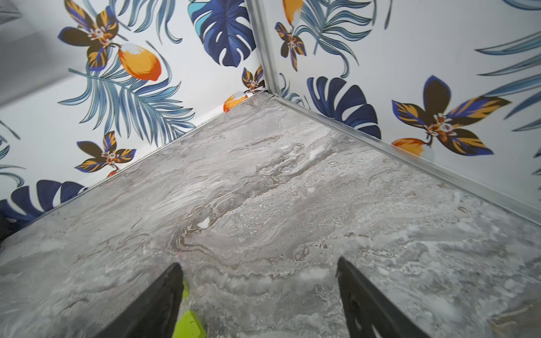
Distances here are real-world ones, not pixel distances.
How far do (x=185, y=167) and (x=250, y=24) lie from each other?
41.7 centimetres

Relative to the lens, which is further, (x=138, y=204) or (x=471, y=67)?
(x=138, y=204)

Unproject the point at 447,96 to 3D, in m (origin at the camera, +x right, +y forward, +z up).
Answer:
(0.248, 0.252, 0.086)

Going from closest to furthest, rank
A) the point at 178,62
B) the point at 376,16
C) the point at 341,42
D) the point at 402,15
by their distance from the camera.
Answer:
the point at 402,15 → the point at 376,16 → the point at 341,42 → the point at 178,62

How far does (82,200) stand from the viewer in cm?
47.2

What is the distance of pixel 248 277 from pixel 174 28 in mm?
537

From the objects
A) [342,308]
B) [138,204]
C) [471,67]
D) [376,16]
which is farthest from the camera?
[138,204]

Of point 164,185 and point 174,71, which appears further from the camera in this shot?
point 174,71

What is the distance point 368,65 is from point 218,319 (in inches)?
16.26

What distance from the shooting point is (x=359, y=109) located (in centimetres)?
38.6

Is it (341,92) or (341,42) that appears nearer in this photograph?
(341,42)

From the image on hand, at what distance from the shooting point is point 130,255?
0.310 metres

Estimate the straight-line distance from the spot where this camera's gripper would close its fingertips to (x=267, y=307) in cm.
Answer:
15.0

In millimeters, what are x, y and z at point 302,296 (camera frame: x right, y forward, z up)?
(45, 208, -135)

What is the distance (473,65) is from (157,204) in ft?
1.701

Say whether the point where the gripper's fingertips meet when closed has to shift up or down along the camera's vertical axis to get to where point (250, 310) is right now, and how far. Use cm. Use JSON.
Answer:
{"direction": "down", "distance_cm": 10.1}

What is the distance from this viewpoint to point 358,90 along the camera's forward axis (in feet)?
1.204

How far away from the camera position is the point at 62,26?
379 millimetres

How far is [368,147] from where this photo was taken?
0.331m

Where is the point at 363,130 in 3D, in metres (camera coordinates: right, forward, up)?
(0.215, 0.402, 0.069)

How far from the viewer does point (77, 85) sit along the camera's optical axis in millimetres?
430

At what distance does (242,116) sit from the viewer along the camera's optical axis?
0.552 m

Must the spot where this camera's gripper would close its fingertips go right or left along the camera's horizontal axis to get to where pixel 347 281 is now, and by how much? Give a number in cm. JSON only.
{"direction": "right", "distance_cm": 3.8}

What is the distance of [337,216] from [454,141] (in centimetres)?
19.8

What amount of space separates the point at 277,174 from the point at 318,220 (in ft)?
0.377

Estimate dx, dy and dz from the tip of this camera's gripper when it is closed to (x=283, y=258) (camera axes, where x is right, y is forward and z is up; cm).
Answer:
(2.7, 14.6, -6.1)

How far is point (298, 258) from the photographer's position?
23.6 cm
